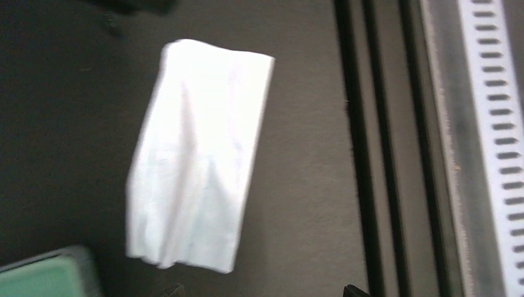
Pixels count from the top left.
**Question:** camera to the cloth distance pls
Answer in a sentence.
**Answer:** It's 16.1 cm away.

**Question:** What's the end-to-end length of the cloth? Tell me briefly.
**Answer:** Probably 13.7 cm.

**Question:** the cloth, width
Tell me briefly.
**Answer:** Somewhere near 7.1 cm.

